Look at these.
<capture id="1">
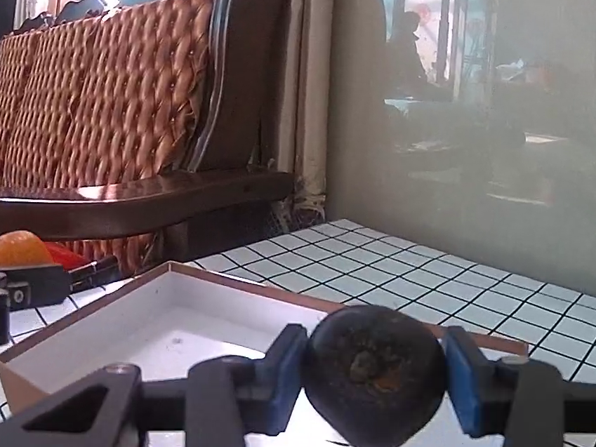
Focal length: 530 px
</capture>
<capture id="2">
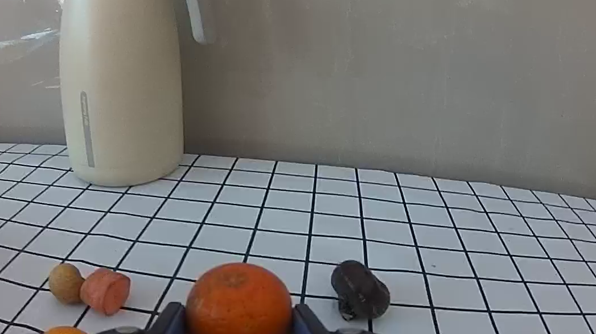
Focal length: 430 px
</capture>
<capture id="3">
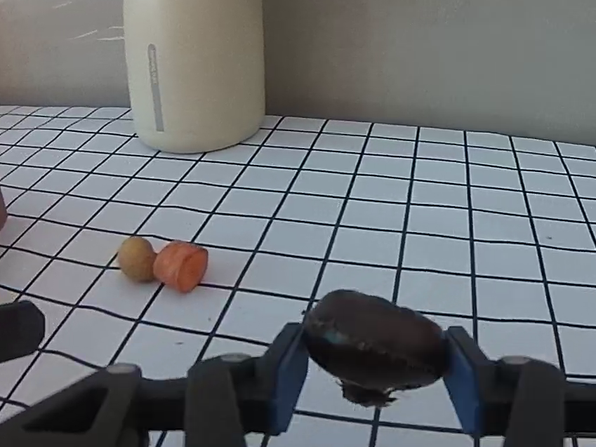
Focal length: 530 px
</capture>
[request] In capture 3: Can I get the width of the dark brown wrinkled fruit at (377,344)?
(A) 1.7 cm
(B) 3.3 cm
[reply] B
